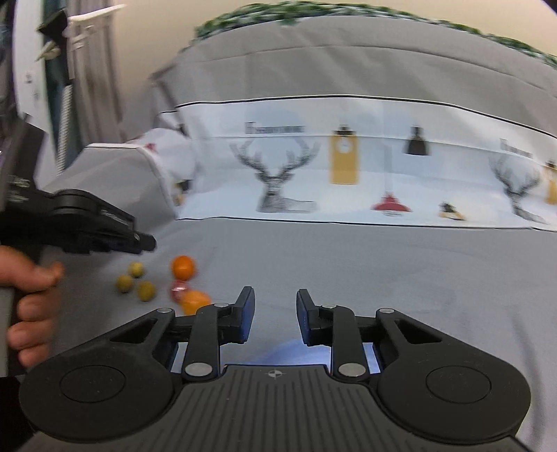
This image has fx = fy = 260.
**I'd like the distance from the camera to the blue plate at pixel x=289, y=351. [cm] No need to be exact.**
25

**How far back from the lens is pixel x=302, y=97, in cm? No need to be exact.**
53

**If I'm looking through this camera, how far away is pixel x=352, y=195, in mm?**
543

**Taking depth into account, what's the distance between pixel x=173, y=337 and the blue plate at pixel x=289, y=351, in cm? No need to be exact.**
19

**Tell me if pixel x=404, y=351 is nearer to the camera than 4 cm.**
no

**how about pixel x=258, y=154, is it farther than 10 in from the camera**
yes

